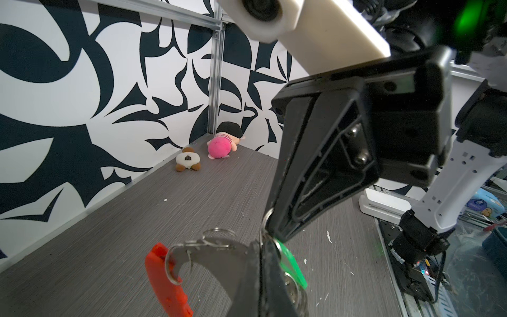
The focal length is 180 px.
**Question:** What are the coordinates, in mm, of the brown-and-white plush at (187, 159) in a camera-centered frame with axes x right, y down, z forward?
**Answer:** -247, 23, 604

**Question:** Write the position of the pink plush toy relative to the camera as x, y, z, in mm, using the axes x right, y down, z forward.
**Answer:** -134, -29, 673

